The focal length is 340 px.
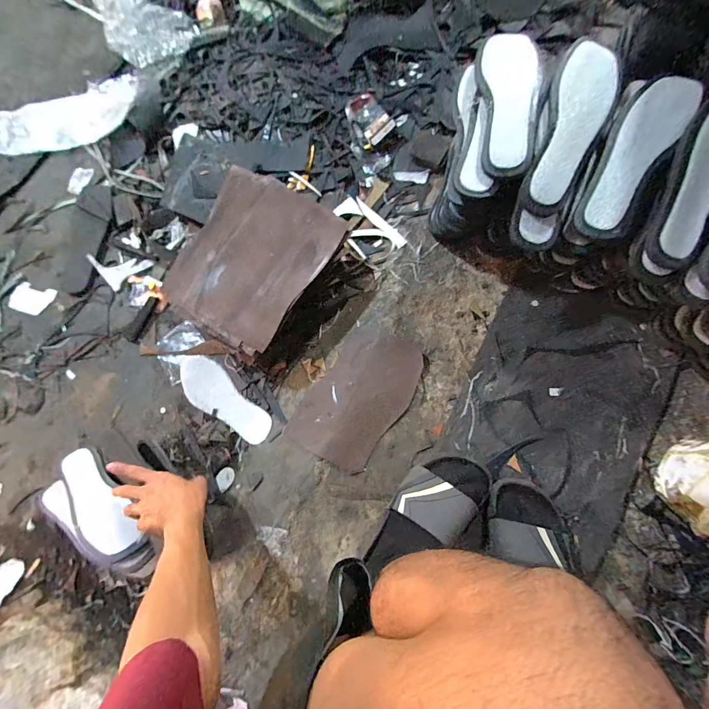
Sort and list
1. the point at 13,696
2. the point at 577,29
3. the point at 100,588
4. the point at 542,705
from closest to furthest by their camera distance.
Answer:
the point at 542,705 < the point at 13,696 < the point at 100,588 < the point at 577,29

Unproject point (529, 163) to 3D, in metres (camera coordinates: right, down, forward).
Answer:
(0.238, -0.258, 0.467)

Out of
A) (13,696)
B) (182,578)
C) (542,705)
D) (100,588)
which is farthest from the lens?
(100,588)

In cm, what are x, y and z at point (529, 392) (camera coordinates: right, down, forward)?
(29.0, 6.4, 57.3)

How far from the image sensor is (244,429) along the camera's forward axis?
65.3 centimetres

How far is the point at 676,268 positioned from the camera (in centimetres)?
44.8

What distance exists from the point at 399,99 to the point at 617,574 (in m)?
0.93

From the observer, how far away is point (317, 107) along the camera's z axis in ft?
2.40

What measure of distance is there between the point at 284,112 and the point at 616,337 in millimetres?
782

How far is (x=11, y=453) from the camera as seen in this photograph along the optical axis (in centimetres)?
68.1

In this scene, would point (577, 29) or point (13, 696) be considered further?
point (577, 29)

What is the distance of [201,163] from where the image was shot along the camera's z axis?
2.369 feet

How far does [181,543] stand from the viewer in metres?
0.41

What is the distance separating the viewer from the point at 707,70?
520mm

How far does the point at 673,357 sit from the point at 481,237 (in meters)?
0.37

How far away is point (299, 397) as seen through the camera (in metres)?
0.64

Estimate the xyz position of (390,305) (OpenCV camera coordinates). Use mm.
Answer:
(66, -91, 641)

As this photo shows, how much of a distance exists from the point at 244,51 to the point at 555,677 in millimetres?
1113

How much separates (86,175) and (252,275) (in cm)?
55.9

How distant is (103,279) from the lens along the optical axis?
740 millimetres

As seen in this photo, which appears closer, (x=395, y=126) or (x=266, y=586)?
(x=266, y=586)

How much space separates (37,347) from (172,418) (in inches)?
13.28

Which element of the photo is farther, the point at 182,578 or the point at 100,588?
the point at 100,588
